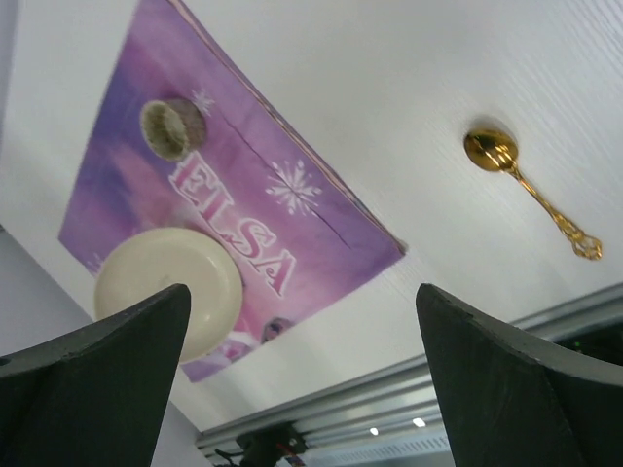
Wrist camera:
Say whether point column 554, row 340 is located less than 20cm from the camera that shot this. Write 1 for yes and 0 for no.

0

Which of the two, the spoon at column 526, row 180 or point column 258, row 229, is further from the camera? Answer in a sentence.

Of the spoon at column 526, row 180 and point column 258, row 229, the one farther from the camera is point column 258, row 229.

depth from camera for point column 605, row 128
[centimeters] Tell me briefly.

Point column 605, row 128 lies at roughly 28.9cm from the camera.

camera to point column 400, row 192 distance pls
[centimeters] Tell me briefly.

Point column 400, row 192 lies at roughly 39.3cm from the camera.

